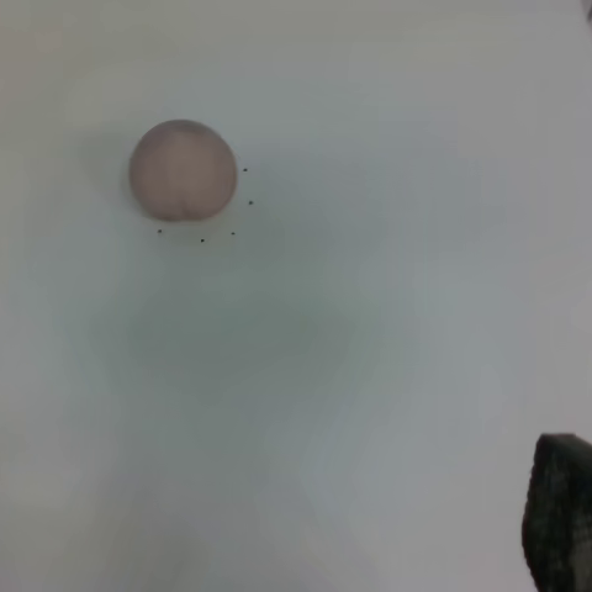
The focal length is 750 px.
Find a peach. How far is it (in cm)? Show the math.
Location: (181, 168)
Opposite edges: (128, 170), (237, 170)
Apparent size = 237 - 128 = 109 px
Physical size ≈ 6.7 cm
Distance from the camera = focal length * physical size / apparent size = 750 * 6.7 / 109 = 46.1 cm
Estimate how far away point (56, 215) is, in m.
0.497
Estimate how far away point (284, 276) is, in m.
0.459
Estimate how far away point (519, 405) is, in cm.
40.2
